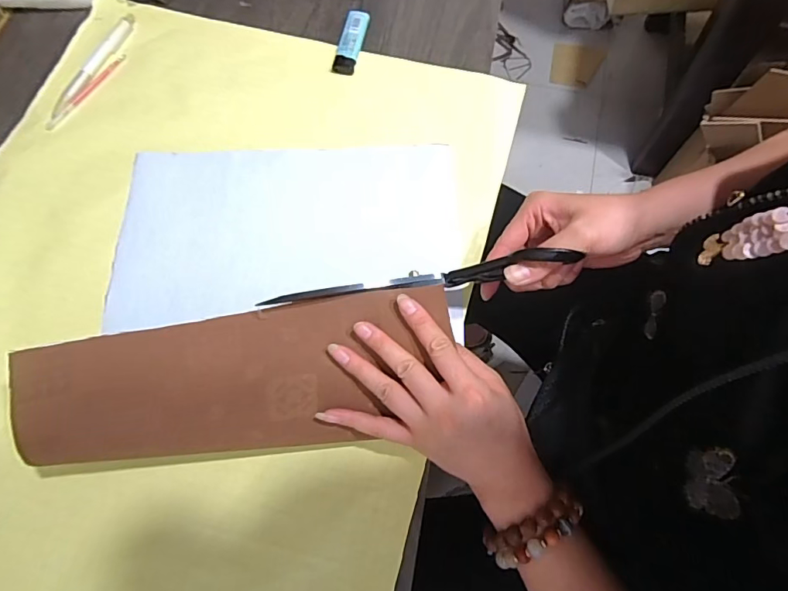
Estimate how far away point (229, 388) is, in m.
0.33
